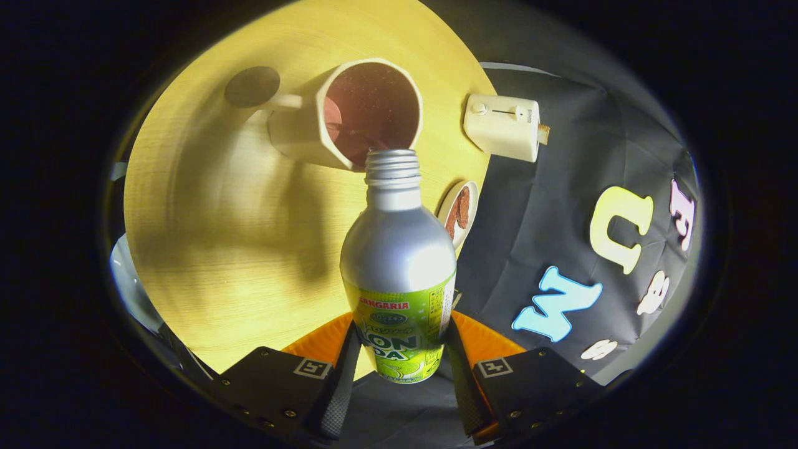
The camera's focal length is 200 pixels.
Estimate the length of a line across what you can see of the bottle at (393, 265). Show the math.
Physical size ≈ 5.7 cm
Edge pixels: (340, 259), (455, 272)
Size in pixels = sqrt((455 - 340)^2 + (272 - 259)^2) = 116 px
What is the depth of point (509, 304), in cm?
67.4
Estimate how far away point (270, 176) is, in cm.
16.9
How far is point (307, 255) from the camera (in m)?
0.241
